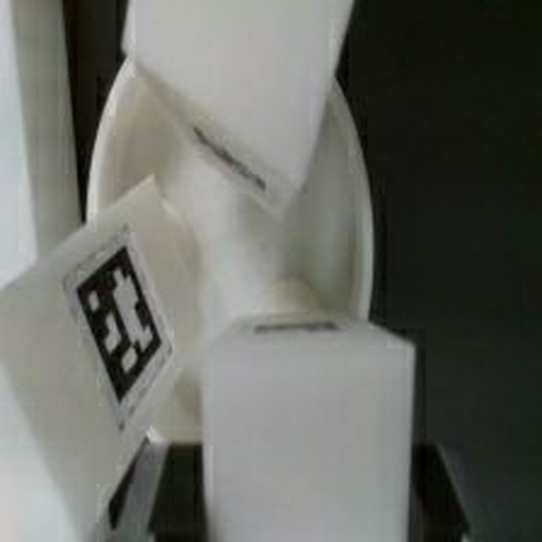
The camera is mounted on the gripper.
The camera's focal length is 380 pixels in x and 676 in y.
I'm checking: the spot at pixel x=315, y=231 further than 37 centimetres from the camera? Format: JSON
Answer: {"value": false}
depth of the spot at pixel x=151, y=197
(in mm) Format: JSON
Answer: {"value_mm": 133}
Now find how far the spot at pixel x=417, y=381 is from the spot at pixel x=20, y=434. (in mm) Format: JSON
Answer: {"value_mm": 143}
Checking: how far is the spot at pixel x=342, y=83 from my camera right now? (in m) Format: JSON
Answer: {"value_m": 0.155}
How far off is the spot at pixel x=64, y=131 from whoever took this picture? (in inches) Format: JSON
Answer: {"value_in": 6.4}
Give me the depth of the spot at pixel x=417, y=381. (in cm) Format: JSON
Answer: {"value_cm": 16.5}
